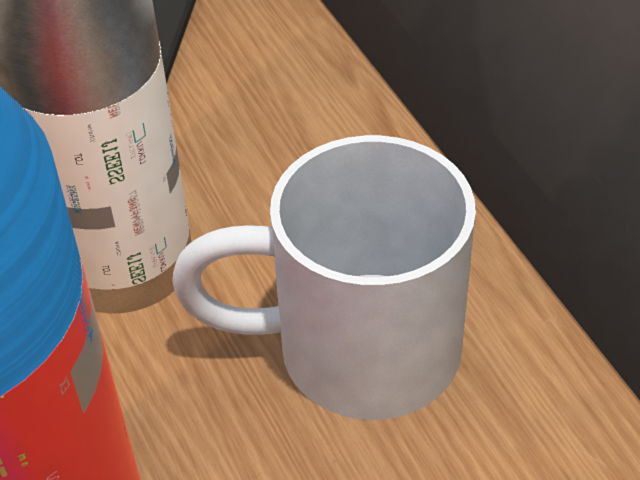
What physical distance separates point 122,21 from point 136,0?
0.011 m

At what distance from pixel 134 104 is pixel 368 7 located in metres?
0.335

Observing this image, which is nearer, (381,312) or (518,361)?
(381,312)

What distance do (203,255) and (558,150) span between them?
0.713 ft

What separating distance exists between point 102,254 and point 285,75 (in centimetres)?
15.9

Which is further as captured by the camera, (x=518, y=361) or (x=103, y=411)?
(x=518, y=361)

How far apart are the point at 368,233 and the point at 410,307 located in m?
0.073

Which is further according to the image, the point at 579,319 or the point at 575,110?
the point at 579,319

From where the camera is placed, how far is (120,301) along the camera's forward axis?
474 mm

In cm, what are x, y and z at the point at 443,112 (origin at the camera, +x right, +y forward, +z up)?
(6.8, 67.1, 7.0)

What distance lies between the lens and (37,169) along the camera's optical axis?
262 millimetres

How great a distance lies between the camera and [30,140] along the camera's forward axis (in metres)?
0.264

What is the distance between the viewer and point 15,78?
394 millimetres

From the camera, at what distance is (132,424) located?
0.445 metres

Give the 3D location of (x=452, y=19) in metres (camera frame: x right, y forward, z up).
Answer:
(0.068, 0.620, 0.113)

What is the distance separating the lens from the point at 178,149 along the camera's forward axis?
21.29 inches

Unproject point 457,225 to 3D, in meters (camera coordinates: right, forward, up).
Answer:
(0.048, 0.428, 0.005)

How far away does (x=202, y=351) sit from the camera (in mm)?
466

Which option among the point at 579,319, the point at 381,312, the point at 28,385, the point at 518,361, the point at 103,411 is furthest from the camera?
the point at 579,319

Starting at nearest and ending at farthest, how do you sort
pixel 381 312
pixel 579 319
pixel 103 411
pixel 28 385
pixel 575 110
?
pixel 28 385 < pixel 103 411 < pixel 381 312 < pixel 575 110 < pixel 579 319

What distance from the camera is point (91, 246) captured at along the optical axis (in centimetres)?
45.0

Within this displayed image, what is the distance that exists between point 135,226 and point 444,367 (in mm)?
124

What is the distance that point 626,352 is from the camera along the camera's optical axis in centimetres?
57.2
